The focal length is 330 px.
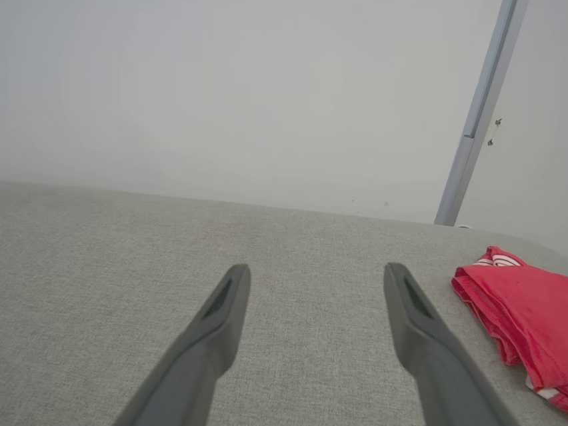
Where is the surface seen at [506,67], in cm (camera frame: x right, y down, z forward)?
(38.2, -25.1, 53.3)

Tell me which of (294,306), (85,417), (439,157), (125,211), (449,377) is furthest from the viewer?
(439,157)

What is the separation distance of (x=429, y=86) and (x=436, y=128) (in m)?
0.076

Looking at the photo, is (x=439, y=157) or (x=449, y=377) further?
(x=439, y=157)

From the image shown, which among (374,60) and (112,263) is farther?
(374,60)

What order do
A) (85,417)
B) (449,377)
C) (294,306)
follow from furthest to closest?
(294,306) > (85,417) > (449,377)

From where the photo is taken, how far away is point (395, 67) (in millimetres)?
530

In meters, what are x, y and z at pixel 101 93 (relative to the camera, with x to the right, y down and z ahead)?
(-0.307, -0.202, 0.576)

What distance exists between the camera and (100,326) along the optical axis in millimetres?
252

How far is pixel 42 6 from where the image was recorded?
0.509 metres

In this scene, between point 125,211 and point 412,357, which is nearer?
point 412,357

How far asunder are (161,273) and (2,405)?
135mm

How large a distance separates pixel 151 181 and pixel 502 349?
609 millimetres

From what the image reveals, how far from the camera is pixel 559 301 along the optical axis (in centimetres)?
25.2

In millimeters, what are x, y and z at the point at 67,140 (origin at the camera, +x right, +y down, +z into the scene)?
(-389, -131, 619)

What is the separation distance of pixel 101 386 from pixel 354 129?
1.689 ft

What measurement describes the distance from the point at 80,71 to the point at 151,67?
0.118 meters

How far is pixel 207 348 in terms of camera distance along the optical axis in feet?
0.259

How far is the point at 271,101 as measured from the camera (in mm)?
569

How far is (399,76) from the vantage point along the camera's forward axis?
53.6 centimetres

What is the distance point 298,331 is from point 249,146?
0.420 m

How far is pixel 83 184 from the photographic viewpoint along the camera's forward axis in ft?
2.159

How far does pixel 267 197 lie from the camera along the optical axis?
25.75 inches
